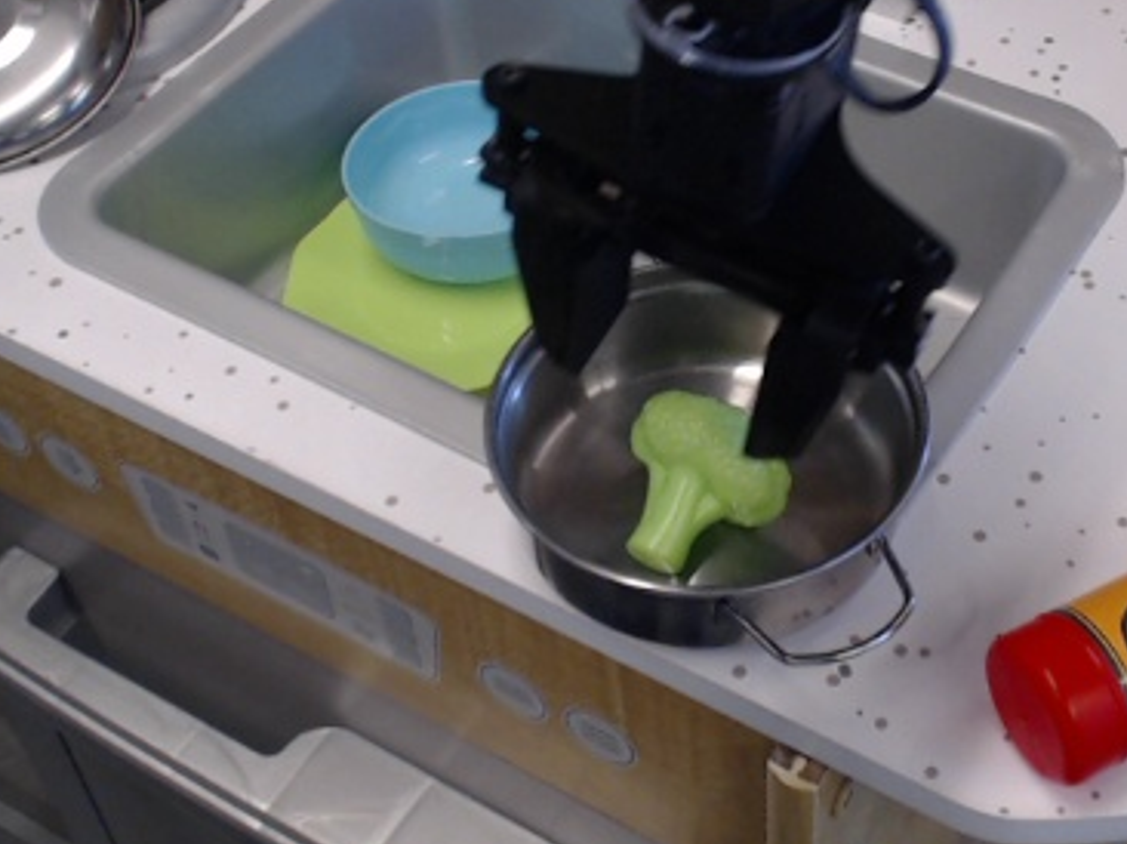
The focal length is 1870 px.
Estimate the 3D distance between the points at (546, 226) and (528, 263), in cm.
1.4
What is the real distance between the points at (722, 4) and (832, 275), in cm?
6.9
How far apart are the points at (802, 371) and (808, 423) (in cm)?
1.6
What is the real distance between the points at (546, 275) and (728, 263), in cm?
4.0
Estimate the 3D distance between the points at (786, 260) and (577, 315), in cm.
5.5
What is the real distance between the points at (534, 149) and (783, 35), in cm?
7.7
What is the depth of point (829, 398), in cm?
37.9
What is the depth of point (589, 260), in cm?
40.0
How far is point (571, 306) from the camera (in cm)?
40.1
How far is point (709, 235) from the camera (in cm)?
38.1
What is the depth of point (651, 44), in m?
0.327
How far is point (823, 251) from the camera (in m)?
0.357
